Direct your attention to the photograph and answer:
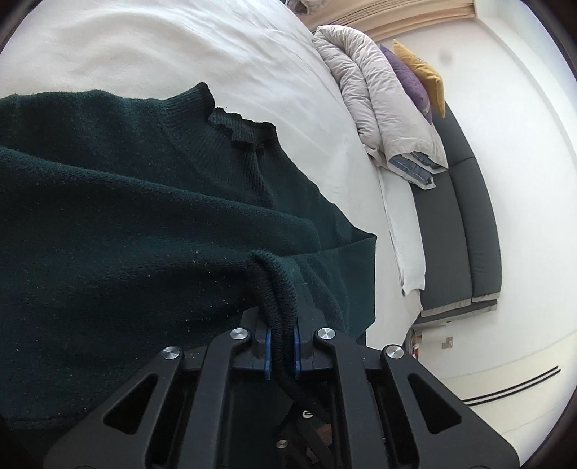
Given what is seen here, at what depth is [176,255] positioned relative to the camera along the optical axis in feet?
0.393

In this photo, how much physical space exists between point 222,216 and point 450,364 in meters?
2.115

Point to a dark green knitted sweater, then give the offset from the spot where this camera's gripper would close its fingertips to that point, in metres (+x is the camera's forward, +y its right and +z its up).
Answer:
(126,223), offset (-0.033, -0.083, 0.039)

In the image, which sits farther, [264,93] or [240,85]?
[264,93]

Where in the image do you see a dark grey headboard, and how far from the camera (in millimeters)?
(465, 223), 1082 millimeters

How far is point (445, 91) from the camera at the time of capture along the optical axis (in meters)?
1.205

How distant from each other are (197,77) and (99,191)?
0.160 m

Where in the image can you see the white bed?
(180, 46)

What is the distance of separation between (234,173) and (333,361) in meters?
0.155

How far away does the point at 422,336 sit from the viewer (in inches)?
54.35

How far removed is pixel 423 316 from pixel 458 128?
53.22 inches

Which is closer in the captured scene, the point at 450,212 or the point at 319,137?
the point at 319,137

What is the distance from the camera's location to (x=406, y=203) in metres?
1.002

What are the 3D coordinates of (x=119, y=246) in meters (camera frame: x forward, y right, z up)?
(0.092, -0.085, -0.007)

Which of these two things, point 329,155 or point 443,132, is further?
point 443,132

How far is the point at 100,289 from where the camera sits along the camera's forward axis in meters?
0.078

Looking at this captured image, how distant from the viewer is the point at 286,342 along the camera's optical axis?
88 mm

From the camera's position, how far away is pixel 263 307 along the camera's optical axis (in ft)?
0.306

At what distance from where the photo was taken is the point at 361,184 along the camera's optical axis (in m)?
0.597

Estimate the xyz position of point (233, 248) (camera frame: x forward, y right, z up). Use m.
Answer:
(0.157, -0.036, -0.012)

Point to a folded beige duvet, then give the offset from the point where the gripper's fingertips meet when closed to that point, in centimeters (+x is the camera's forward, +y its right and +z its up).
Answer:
(382, 108), offset (62.4, 41.2, 54.6)
